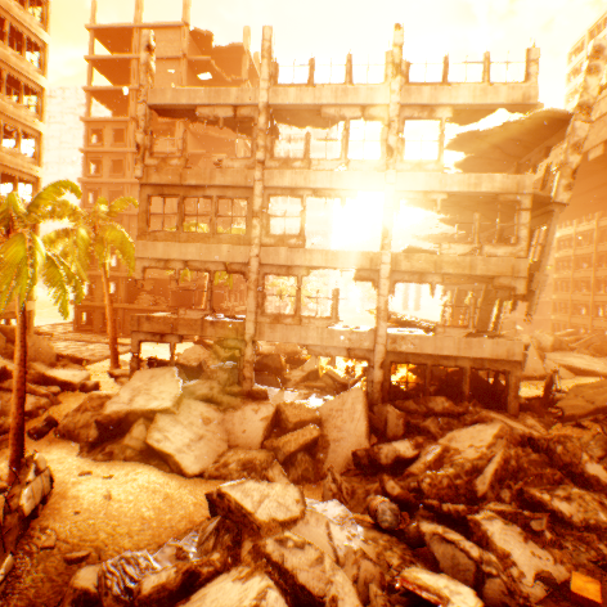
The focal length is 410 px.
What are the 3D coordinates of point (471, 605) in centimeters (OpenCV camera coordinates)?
(237, 426, 610)

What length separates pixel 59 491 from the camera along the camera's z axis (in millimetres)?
10454

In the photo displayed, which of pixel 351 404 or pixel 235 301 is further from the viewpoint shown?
pixel 235 301

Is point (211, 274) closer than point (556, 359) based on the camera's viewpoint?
Yes

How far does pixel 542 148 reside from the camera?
17.7m

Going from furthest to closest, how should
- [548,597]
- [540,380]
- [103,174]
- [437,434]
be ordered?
[103,174] → [540,380] → [437,434] → [548,597]

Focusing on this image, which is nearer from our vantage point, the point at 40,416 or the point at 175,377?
the point at 175,377

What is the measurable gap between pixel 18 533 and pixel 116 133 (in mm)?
44275

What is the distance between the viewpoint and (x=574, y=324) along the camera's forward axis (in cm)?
5585

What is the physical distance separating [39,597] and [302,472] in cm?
675

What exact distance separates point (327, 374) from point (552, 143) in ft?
45.6

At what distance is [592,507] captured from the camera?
8.93 meters

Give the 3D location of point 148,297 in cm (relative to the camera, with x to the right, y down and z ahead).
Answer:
(-1549, -63, 4044)

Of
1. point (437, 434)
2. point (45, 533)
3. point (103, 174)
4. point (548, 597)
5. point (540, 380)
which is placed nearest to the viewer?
point (548, 597)

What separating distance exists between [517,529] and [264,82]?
626 inches

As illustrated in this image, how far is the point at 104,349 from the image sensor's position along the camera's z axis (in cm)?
2971

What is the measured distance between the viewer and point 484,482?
9946 mm

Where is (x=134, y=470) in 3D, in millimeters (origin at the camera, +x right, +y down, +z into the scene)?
(-4785, 4672, 11620)

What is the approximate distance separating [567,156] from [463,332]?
7.34 metres

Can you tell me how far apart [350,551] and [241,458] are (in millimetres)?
5624

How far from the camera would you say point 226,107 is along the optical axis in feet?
52.4

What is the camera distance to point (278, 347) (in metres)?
29.4

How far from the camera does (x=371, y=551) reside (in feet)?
25.7
